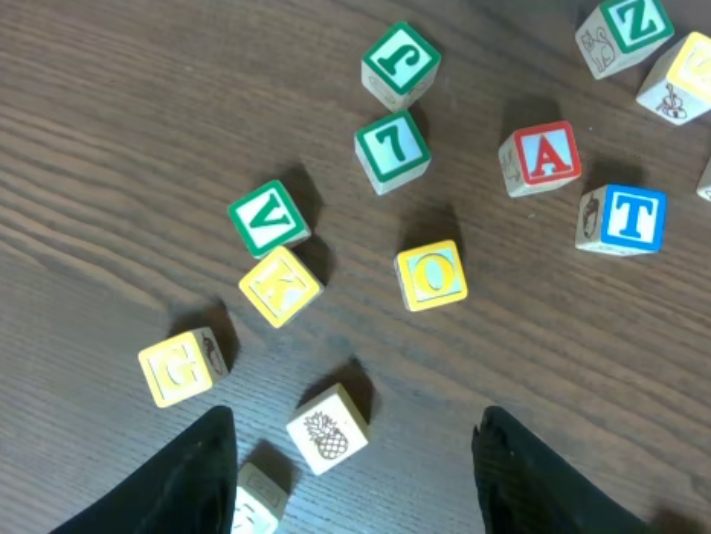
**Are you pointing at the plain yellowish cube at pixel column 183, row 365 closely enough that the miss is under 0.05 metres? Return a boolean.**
False

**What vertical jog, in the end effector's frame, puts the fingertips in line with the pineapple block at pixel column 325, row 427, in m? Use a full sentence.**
For the arm to point straight at the pineapple block at pixel column 325, row 427, its up/down shift in the end effector's frame is 0.11 metres down.

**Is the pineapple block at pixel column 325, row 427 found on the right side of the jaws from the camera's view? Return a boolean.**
False

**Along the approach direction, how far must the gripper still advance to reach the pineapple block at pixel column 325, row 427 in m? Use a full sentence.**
The gripper's remaining advance to be level with the pineapple block at pixel column 325, row 427 is 0.11 metres.

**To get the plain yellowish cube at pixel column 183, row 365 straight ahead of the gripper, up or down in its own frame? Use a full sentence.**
To aim directly at the plain yellowish cube at pixel column 183, row 365, the end effector must shift, in its own frame, down.

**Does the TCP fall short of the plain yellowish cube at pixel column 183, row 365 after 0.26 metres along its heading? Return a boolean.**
False

